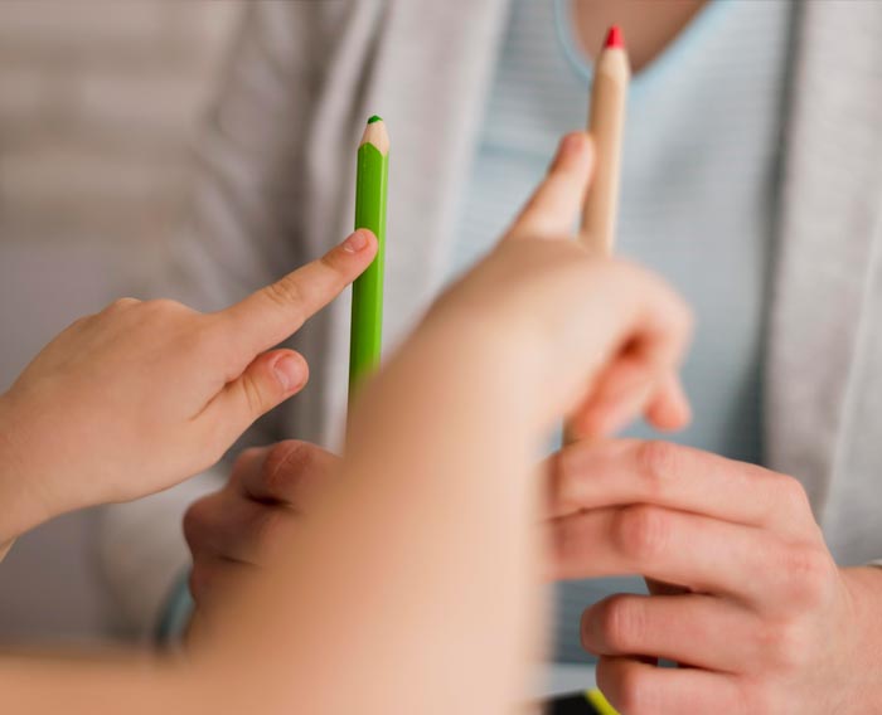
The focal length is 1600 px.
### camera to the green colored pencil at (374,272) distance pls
Around 52.0 cm.

